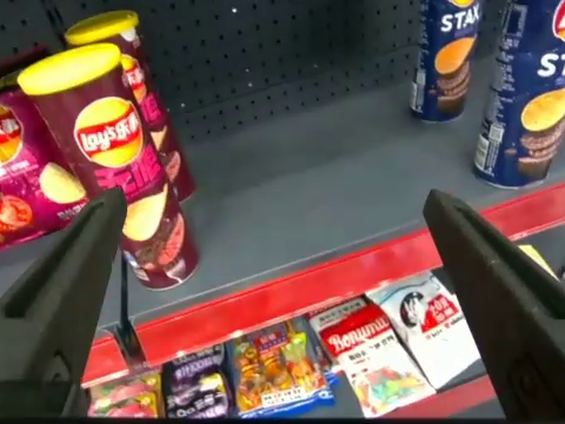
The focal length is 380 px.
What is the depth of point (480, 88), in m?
0.53
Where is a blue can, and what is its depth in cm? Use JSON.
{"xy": [549, 45], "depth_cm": 29.9}
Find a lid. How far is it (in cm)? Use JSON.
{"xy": [75, 66], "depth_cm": 24.7}
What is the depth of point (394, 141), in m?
0.47
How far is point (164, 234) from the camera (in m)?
0.33
